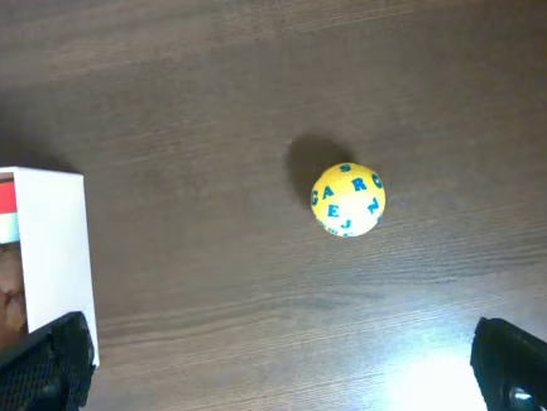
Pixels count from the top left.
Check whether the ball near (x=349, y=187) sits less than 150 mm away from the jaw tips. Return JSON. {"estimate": false}
